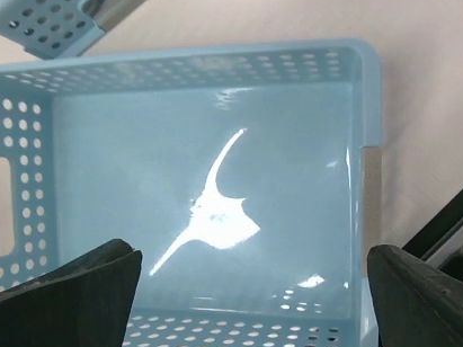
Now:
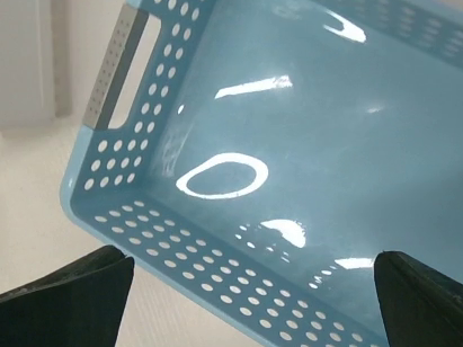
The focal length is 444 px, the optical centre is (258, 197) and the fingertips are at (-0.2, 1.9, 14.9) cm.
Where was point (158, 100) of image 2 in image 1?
[38, 220]
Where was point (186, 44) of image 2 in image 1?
[41, 168]
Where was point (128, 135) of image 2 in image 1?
[22, 257]
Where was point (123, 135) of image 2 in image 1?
[16, 258]
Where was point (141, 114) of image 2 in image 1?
[26, 236]
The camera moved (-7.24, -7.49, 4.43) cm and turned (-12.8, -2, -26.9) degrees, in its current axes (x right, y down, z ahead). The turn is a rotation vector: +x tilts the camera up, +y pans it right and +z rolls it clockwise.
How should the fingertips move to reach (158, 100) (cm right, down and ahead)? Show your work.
Same point in image 1: (38, 220)
Lens distortion: small
Without the rotation = (38, 220) rotated by (12.8, 2, 26.9) degrees = (85, 22)
Parallax in y = 22 - 100 = -78 px
Pixels from centre = 22 - 197 = -175 px
Depth = (focal length × move down - pixels from centre × move ahead) / parallax = (444 × (-7.49) - (-175) × 4.43) / (-78) = (-3325.56 - (-775.25)) / (-78) = -2550.31 / (-78) = 32.7 cm
Right of the camera = (x - centre x) × depth / focal length = (158 - 258) × 32.7 / 444 = -7.4 cm
Down from the camera = (y - centre y) × depth / focal length = (100 - 197) × 32.7 / 444 = -7.1 cm
Offset = (right, down, depth) - fingertips = (-7.4, -7.1, 32.7) - (-0.2, 1.9, 14.9) = (-7.2, -9.0, 17.8) cm
Between the fingers? no
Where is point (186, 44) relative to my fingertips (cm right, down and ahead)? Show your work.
Same point in image 1: (41, 168)
Lens distortion: small
Without the rotation = (41, 168) rotated by (12.8, 2, 26.9) degrees = (108, -28)
Parallax in x = 108 - 186 = -78 px
Pixels from centre = 108 - 258 = -150 px
Depth = (focal length × move right - pixels from centre × move ahead) / parallax = (444 × (-7.24) - (-150) × 4.43) / (-78) = (-3214.56 - (-664.5)) / (-78) = -2550.06 / (-78) = 32.7 cm
Right of the camera = (x - centre x) × depth / focal length = (186 - 258) × 32.7 / 444 = -5.3 cm
Down from the camera = (y - centre y) × depth / focal length = (44 - 197) × 32.7 / 444 = -11.3 cm
Offset = (right, down, depth) - fingertips = (-5.3, -11.3, 32.7) - (-0.2, 1.9, 14.9) = (-5.1, -13.2, 17.8) cm
Between the fingers? no
